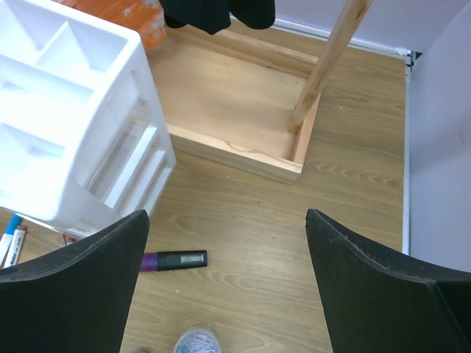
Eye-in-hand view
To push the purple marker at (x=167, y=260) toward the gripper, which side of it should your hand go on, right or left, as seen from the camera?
left
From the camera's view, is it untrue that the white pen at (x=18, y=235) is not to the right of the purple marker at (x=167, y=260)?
no
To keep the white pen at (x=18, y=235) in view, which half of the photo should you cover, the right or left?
right
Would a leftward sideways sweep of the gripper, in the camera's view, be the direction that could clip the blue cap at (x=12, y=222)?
yes
